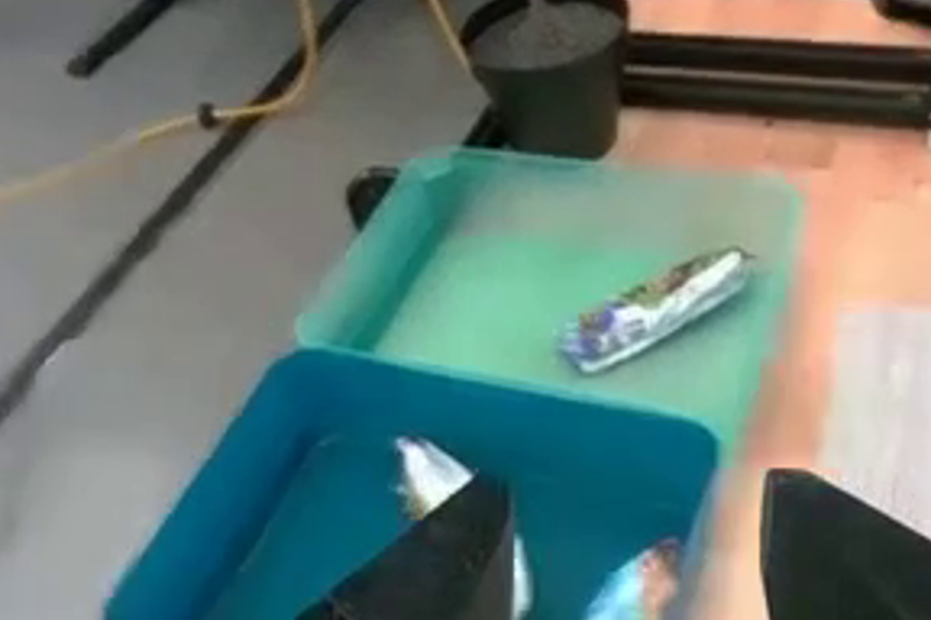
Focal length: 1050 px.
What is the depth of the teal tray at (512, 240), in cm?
65.0
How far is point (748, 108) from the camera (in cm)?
77.1
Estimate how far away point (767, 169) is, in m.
0.73
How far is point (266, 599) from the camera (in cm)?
55.4
